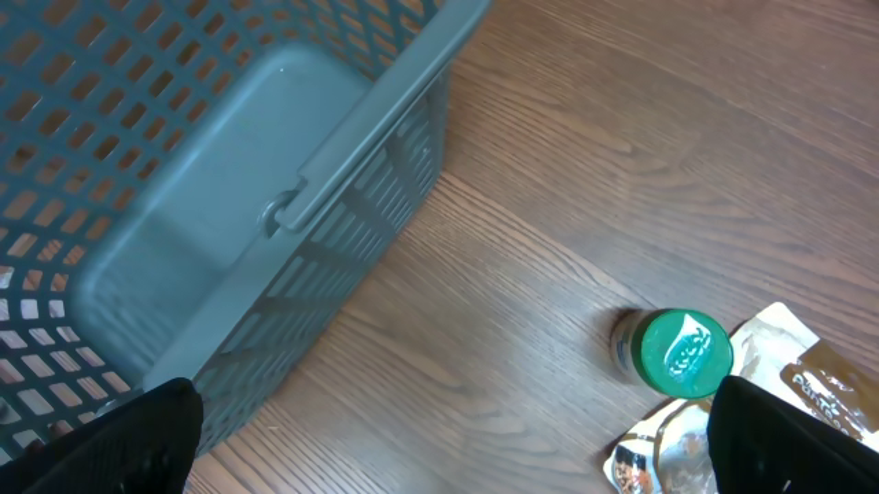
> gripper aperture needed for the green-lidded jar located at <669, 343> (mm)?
62 mm
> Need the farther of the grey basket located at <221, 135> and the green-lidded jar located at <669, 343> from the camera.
the grey basket
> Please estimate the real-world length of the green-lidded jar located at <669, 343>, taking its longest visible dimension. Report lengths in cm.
9.4 cm
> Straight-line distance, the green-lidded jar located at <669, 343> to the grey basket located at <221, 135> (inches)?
17.5 in
